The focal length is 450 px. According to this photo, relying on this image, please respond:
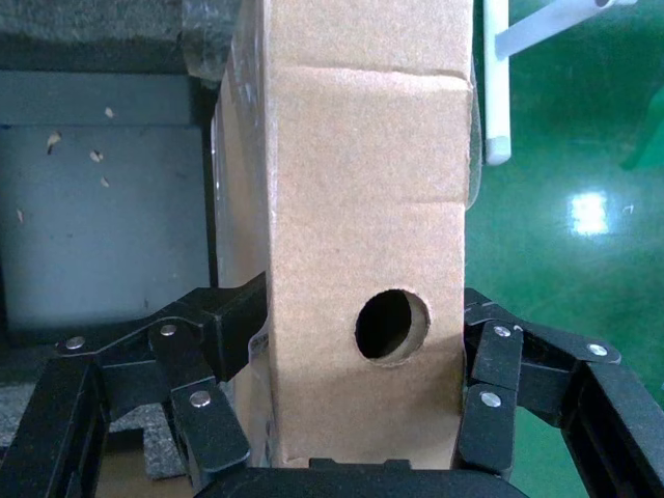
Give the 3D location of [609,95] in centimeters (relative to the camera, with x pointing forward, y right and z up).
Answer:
(123.0, 73.4, 40.6)

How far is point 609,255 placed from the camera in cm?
132.8

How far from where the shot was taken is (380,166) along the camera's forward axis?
0.356 ft

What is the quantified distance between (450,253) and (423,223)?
1.0 centimetres

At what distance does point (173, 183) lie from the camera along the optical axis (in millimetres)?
391

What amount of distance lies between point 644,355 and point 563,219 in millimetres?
549

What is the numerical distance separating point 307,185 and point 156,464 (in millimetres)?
291

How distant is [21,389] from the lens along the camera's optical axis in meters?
0.280

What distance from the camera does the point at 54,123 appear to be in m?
0.345

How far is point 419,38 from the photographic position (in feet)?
0.355

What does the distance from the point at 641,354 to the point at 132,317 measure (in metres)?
1.544

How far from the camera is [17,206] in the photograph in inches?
14.10

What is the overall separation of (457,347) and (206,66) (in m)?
0.288

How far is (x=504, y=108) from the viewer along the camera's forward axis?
1.135m

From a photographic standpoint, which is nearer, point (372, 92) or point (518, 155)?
point (372, 92)

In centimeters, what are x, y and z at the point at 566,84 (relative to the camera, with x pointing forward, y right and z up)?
(118.6, 60.1, 42.2)

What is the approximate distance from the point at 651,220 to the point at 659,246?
90 mm

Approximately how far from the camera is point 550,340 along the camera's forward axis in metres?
0.113

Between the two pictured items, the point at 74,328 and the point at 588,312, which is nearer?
the point at 74,328

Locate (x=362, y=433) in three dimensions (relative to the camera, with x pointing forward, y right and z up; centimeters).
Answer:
(11.4, 0.8, -4.6)

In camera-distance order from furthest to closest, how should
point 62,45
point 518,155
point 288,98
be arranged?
point 518,155
point 62,45
point 288,98

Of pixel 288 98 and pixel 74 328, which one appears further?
pixel 74 328

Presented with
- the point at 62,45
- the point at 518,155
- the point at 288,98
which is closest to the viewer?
the point at 288,98
